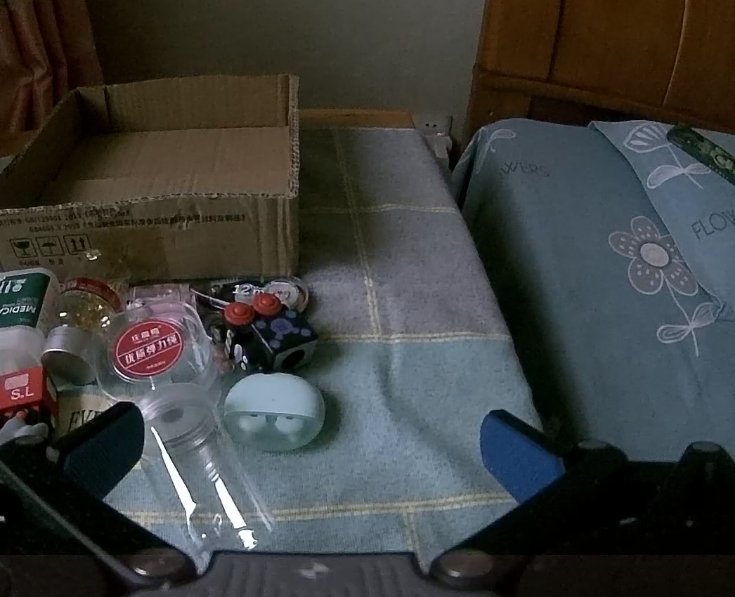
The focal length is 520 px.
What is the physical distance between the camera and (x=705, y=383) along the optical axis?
1.607 ft

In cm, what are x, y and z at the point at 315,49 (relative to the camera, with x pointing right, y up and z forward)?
(-9.4, 49.4, 95.4)

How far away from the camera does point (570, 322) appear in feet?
1.792

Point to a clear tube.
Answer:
[198, 468]

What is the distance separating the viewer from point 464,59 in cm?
98.5

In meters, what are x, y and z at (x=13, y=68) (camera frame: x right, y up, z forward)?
(-0.529, 0.353, 0.605)

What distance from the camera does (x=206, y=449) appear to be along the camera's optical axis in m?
0.291

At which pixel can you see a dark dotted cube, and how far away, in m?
(278, 342), 0.318 m

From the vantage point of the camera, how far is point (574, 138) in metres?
0.822

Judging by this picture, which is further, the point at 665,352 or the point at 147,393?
the point at 665,352

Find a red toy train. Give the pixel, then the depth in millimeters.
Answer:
(16, 402), 265 millimeters

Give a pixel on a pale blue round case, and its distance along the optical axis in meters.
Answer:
(271,411), 0.294 meters

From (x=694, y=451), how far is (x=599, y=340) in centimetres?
48.8

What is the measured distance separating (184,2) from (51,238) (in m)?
0.750

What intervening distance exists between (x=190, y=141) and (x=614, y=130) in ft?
2.255

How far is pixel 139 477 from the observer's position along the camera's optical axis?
273mm

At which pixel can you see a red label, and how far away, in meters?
(156, 351), 0.294 meters

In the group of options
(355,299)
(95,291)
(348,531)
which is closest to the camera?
(348,531)

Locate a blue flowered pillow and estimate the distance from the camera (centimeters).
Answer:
[704,215], 62.0 centimeters

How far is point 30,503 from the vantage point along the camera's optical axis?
6.5 cm

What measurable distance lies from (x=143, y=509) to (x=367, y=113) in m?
0.515

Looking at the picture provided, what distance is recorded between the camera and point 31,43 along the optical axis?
1.922ft

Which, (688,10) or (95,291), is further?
(688,10)
